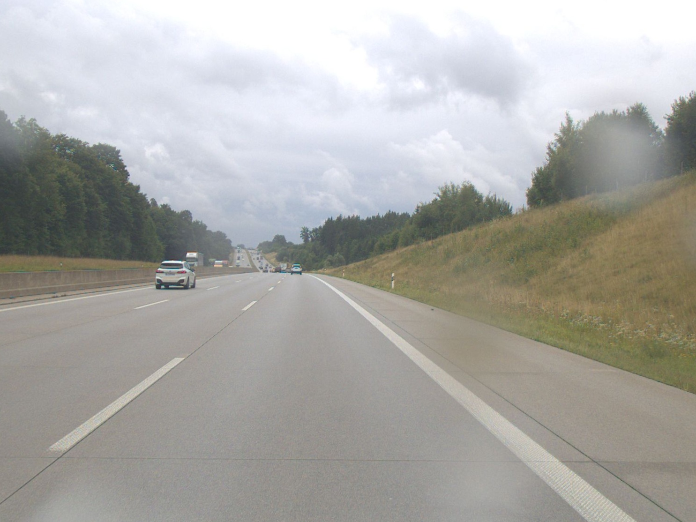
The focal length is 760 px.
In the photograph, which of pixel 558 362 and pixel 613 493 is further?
pixel 558 362

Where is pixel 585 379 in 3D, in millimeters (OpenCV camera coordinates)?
(3229, 1531, 10375)

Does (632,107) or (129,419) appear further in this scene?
(632,107)

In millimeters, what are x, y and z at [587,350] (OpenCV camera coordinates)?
(4217, 1503, 13430)

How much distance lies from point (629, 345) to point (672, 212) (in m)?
24.1

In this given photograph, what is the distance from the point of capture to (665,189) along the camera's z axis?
4486 centimetres

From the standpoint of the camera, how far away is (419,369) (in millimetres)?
11061

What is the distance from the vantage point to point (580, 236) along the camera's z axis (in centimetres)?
4209

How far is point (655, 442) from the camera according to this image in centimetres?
675

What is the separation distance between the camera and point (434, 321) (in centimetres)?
2056

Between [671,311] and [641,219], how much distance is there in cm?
1959

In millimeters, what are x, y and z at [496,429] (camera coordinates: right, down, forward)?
(1382, 1501, 7108)

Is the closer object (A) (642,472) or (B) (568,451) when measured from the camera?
(A) (642,472)

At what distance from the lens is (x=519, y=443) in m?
6.59

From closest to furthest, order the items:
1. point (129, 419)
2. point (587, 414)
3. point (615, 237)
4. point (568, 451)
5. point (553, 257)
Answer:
point (568, 451)
point (129, 419)
point (587, 414)
point (615, 237)
point (553, 257)

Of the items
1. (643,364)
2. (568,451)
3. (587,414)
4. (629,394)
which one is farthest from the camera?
(643,364)

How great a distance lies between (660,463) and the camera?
602cm

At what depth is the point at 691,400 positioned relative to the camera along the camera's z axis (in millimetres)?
8870

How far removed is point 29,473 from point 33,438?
3.56 ft

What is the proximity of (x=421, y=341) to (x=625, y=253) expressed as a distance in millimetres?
18547

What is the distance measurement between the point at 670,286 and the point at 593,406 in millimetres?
15707

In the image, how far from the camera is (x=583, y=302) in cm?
2589

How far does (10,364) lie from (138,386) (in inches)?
111
